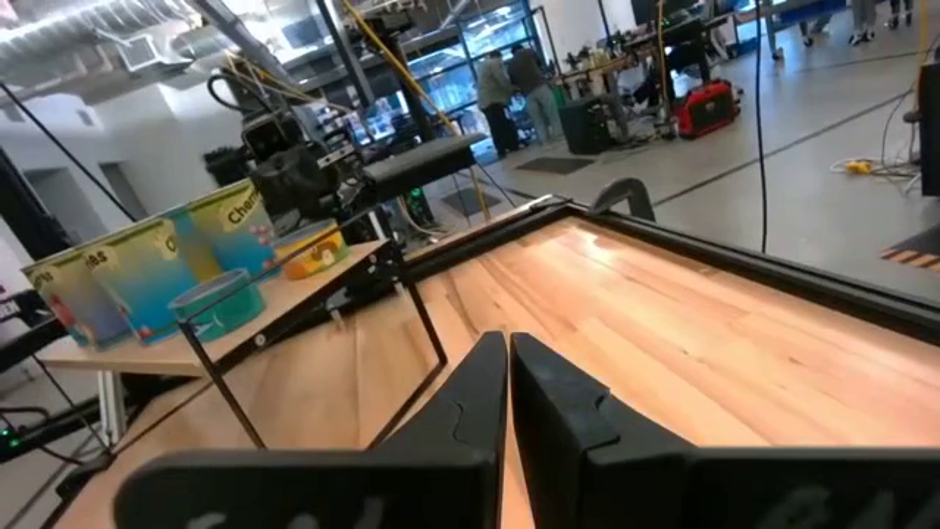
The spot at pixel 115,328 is 0.16m above the table.
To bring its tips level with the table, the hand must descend 0.19m.
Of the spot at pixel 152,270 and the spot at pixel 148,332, the spot at pixel 148,332 is lower.
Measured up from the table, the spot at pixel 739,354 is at 0.00m.
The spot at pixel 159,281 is 0.19m above the table.
